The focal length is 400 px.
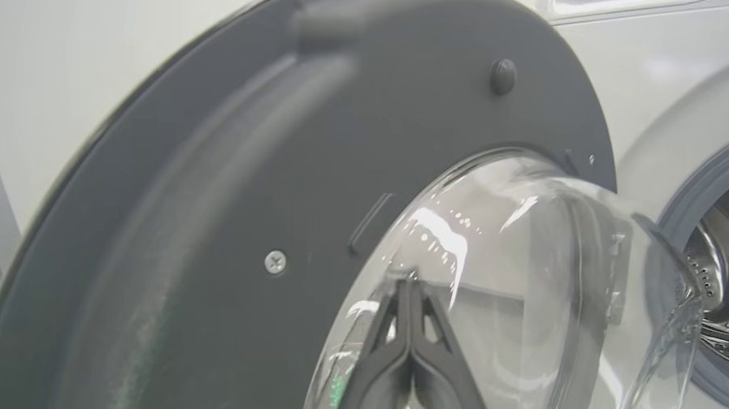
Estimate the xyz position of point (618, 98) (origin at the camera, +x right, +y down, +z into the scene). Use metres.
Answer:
(0.234, -0.099, 0.356)

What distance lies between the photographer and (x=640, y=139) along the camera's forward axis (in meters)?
0.365

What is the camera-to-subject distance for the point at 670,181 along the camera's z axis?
1.188ft

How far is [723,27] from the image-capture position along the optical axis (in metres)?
0.301

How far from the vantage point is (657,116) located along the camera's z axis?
34.6 centimetres

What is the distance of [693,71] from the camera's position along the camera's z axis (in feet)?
1.055

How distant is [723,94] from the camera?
1.059ft

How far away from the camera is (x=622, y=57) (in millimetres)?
346

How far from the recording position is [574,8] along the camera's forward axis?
0.363m

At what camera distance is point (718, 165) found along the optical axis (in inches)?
13.23
